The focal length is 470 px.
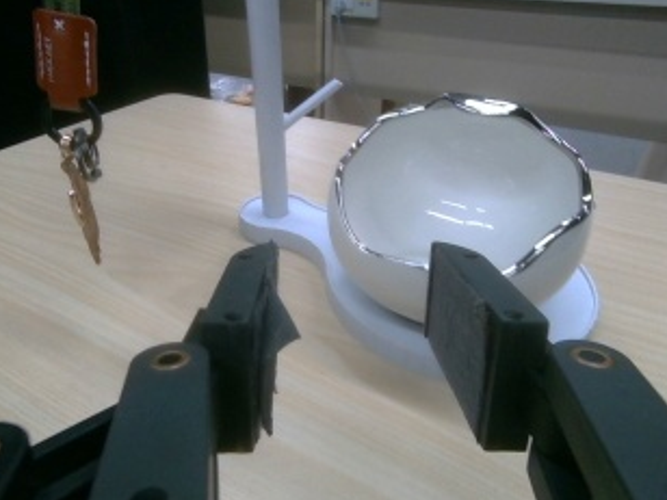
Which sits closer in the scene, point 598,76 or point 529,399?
point 529,399

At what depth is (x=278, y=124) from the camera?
1.064 feet

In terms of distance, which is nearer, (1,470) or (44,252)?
(1,470)

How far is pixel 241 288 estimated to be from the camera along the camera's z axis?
0.083 meters

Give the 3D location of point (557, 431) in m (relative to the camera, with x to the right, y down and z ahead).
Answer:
(0.031, 0.026, 0.067)

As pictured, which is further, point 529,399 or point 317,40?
point 317,40

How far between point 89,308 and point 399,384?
195mm

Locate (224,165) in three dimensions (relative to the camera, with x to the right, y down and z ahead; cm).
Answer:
(-11.1, -8.5, 47.1)

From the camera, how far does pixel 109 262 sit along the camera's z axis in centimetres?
32.9

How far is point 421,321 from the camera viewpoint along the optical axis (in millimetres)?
247

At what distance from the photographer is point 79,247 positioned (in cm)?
34.4

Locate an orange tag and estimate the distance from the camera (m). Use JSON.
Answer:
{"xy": [66, 57], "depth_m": 0.193}

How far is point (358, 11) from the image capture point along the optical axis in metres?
1.567

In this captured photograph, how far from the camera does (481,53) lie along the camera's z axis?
4.891 feet

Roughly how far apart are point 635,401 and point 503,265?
0.701 feet

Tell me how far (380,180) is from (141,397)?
9.41 inches

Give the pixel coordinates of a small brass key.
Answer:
[83,204]

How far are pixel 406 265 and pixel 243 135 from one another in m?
0.377

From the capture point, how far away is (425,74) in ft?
5.254
